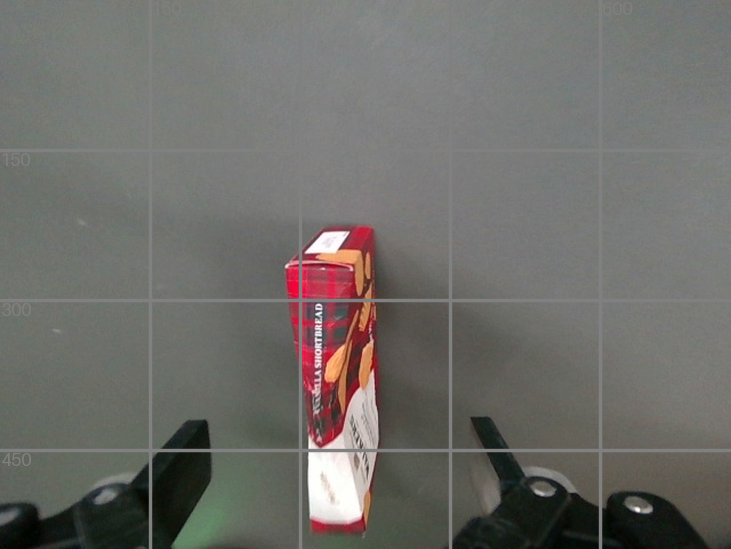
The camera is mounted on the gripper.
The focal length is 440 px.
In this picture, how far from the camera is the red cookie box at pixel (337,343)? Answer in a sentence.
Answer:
The estimated depth of the red cookie box at pixel (337,343) from the camera is 27.9 cm.
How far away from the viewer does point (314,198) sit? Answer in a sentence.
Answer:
The camera sees point (314,198) at a depth of 34.9 cm.
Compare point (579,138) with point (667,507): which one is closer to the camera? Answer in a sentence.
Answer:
Out of point (579,138) and point (667,507), closest to the camera is point (667,507).
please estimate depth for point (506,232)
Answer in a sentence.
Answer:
The scene depth at point (506,232) is 34.5 cm.
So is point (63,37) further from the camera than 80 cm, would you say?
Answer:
No
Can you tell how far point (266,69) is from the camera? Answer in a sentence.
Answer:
Measured from the camera, point (266,69) is 32.1 cm away.
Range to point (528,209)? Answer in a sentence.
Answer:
The picture puts point (528,209) at a depth of 33.8 cm.
